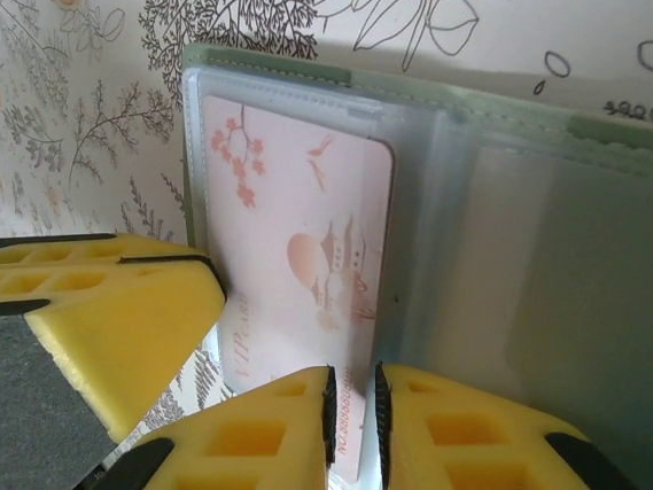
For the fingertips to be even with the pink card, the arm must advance 19 millimeters.
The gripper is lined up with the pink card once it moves 12 millimeters to the left and 37 millimeters up.
